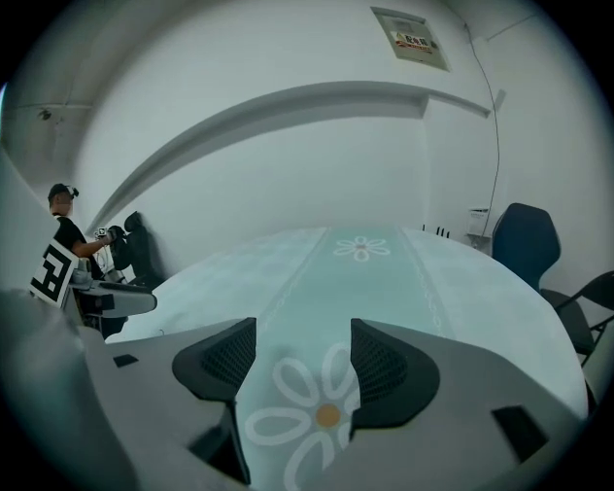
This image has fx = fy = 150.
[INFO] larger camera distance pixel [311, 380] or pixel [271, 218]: Pixel [271, 218]
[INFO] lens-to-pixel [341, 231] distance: 52.0 centimetres
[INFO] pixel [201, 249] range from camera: 108.6 centimetres
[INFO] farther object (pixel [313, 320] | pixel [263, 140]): Pixel [263, 140]
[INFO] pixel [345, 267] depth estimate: 30.3 centimetres
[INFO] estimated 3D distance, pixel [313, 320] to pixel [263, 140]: 98.3 centimetres
